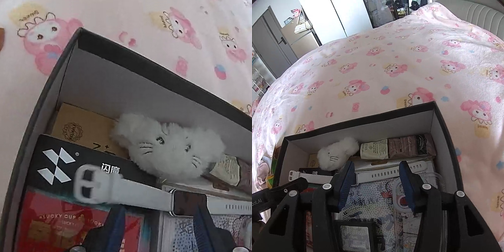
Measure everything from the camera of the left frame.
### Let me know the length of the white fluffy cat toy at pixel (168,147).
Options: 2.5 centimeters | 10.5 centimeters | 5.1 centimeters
10.5 centimeters

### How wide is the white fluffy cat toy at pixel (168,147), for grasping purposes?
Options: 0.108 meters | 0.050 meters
0.050 meters

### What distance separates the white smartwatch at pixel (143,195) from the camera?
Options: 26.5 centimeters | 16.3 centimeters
16.3 centimeters

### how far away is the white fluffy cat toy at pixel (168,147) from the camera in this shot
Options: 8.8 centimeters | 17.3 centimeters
17.3 centimeters

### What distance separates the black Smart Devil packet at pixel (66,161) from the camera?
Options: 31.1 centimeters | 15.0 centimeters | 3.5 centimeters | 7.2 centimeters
15.0 centimeters

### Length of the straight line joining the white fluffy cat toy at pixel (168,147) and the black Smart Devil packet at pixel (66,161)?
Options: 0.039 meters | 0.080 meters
0.080 meters

